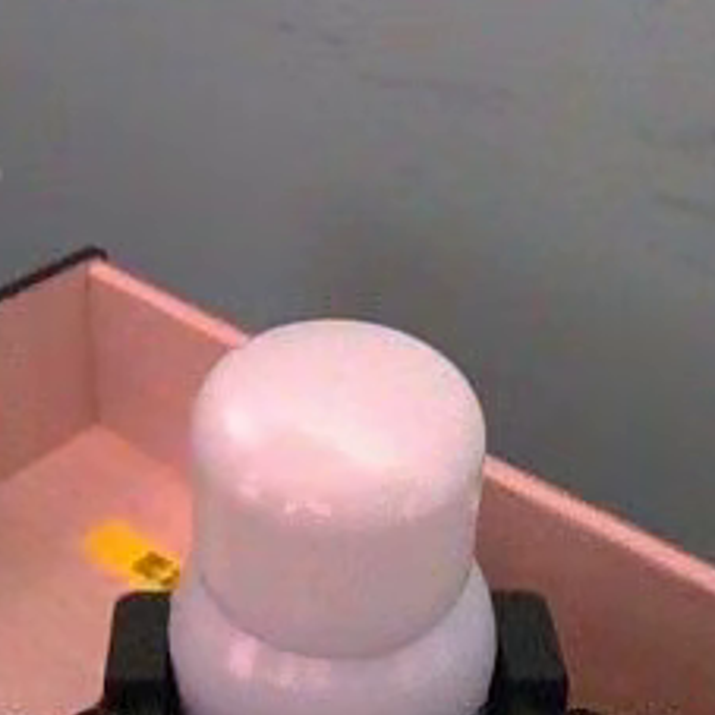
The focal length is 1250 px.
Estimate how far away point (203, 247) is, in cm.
44.7
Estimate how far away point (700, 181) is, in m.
0.310
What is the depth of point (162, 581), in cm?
30.9
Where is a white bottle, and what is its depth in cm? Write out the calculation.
Location: (332, 640)
Opposite edges: (173, 616), (490, 601)
Span in the image = sqrt((490 - 173)^2 + (616 - 601)^2) = 317 px
Actual span ≈ 3.7 cm
Depth = focal length * actual span / span in the image = 1250 * 3.7 / 317 = 14.6 cm
